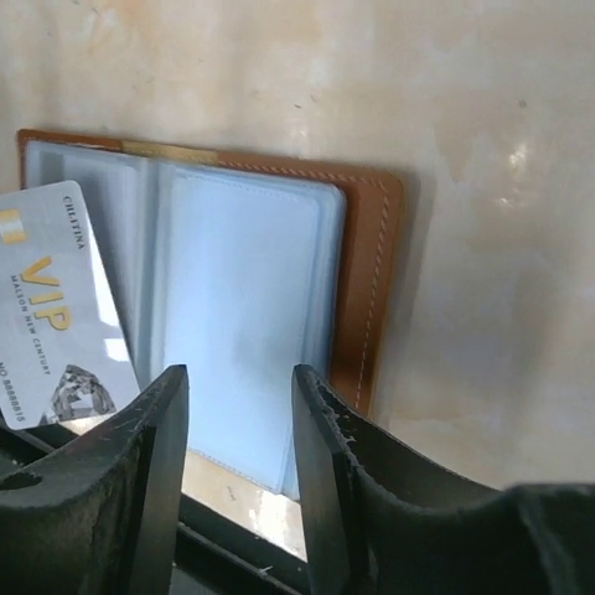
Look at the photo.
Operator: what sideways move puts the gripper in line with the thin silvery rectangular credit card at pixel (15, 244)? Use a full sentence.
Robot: The lateral shift required before the jaws line up with the thin silvery rectangular credit card is 7.7 centimeters to the left.
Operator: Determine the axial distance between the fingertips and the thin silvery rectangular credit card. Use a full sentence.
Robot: Moving straight along its axis, the tool tip reaches the level of the thin silvery rectangular credit card after 5.2 centimeters.
